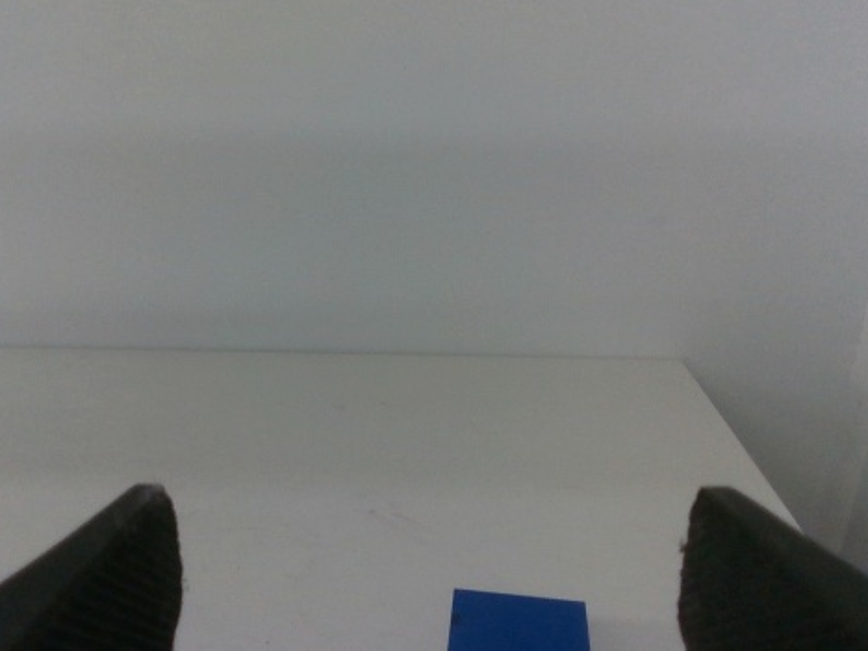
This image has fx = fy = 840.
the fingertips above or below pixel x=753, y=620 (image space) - above
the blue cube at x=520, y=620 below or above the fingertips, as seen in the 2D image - below
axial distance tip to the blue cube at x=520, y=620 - 16.8 centimetres
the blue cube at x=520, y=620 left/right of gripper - right
